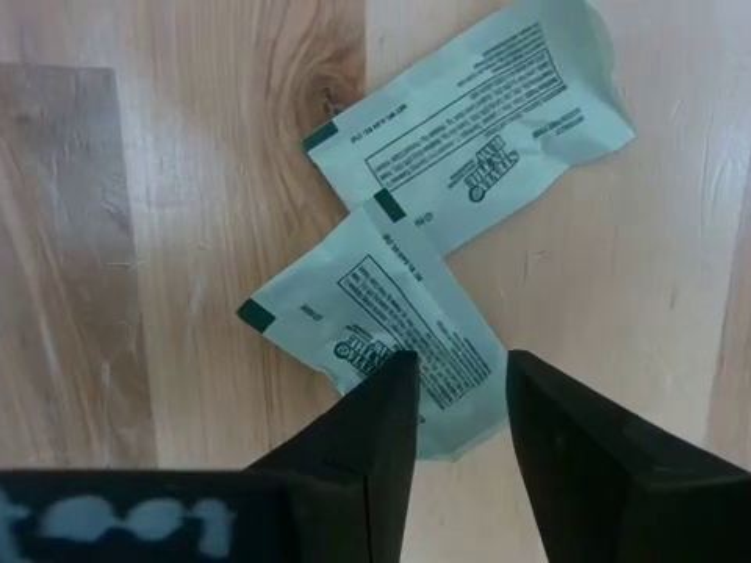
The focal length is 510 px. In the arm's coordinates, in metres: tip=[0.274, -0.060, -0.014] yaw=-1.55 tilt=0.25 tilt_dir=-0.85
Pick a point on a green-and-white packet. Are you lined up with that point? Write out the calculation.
Green-and-white packet: at (463, 138)
Going straight down, the gripper lands at: (463, 374)
Gap right in the picture: about -0.002 m
Gap up in the picture: about 0.049 m
Picture right, in the arm's axes = (cos(yaw), sin(yaw)) = (cos(-1.55), sin(-1.55)) = (0.021, -1.000)
Picture up, in the arm's axes = (-sin(yaw), cos(yaw)) = (1.000, 0.021)
Move = gap right * picture right + gap up * picture up = -0.002 * (0.021, -1.000) + 0.049 * (1.000, 0.021) = (0.049, 0.003) m
Goal = tip + move = (0.274, -0.060) + (0.049, 0.003) = (0.323, -0.057) m
Distance to move = sqrt(0.049^2 + 0.003^2) = 0.049 m
Lined up (within 0.02 m)? 0.049 >= 0.02, so no
